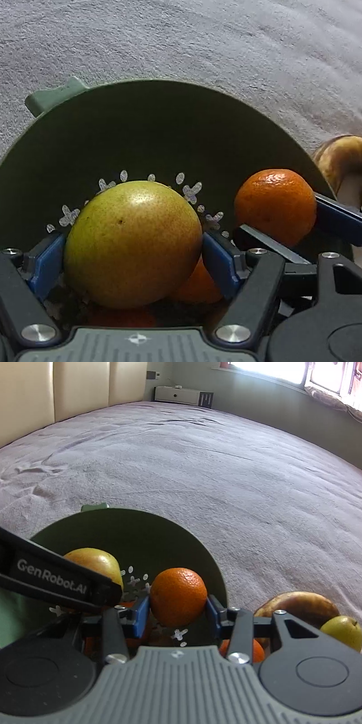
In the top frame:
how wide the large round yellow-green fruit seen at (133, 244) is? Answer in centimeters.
approximately 5.3 centimeters
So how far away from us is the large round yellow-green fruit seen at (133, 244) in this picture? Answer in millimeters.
approximately 121 millimeters
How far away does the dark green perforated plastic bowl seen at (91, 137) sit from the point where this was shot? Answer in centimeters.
approximately 17.2 centimeters
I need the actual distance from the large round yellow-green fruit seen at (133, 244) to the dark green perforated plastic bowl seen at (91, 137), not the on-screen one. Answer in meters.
approximately 0.070 meters
